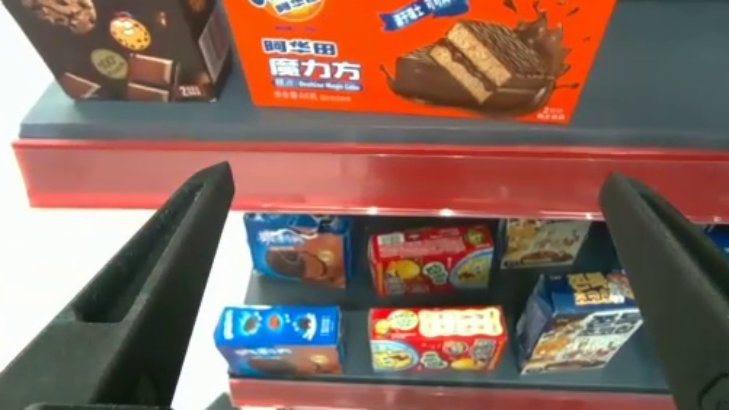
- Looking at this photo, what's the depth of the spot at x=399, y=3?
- 19.3 centimetres
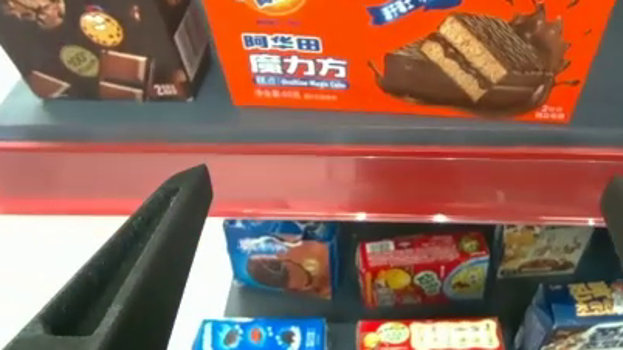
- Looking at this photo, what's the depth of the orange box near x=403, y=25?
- 20.4 centimetres
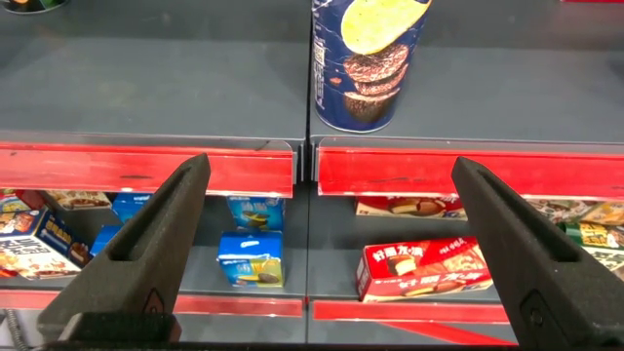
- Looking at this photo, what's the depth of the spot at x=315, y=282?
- 61.8 centimetres
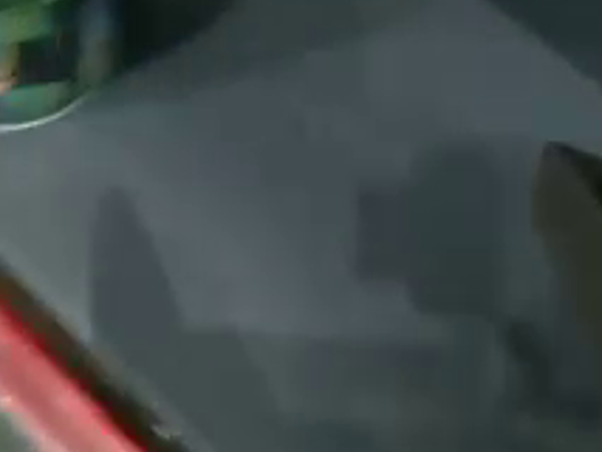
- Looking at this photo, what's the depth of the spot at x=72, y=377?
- 23.9 centimetres
